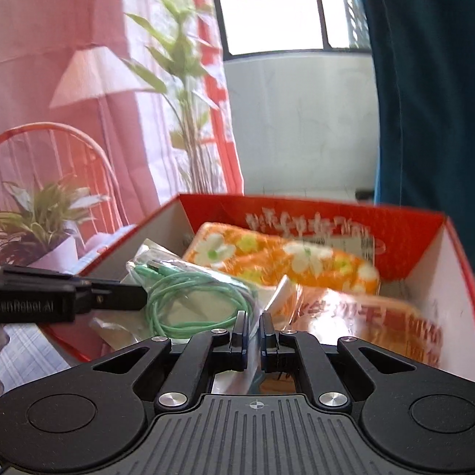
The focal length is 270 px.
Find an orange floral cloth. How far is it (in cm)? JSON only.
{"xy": [240, 253], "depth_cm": 23.3}
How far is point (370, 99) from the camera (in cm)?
153.1
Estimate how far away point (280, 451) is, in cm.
4.1
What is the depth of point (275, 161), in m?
1.910
